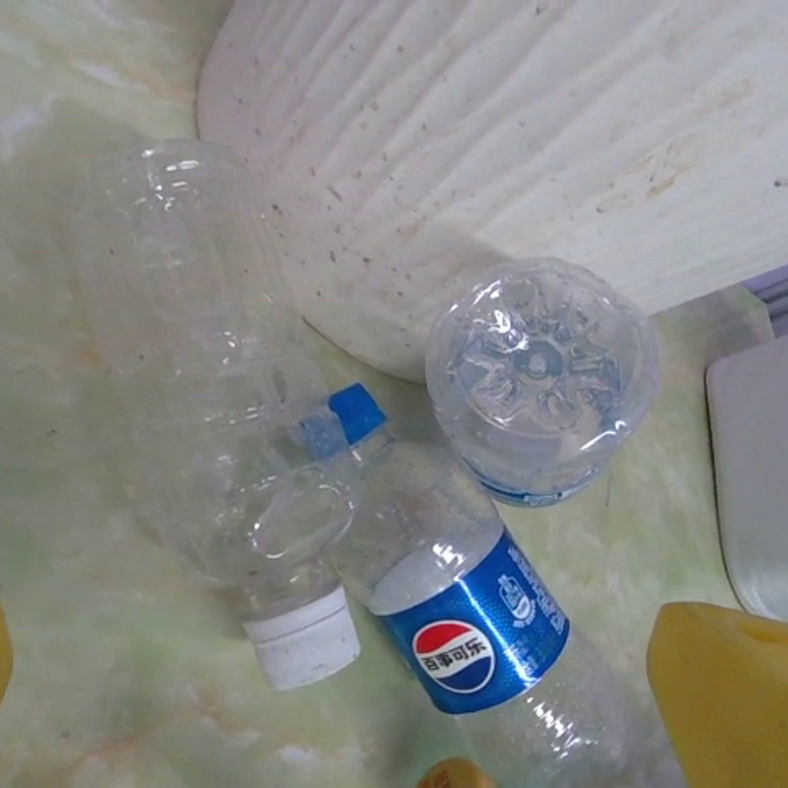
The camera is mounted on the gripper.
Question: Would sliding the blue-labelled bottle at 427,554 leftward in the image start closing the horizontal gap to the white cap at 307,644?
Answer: yes

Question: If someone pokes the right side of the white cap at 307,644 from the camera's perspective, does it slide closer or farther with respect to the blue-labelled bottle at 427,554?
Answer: farther

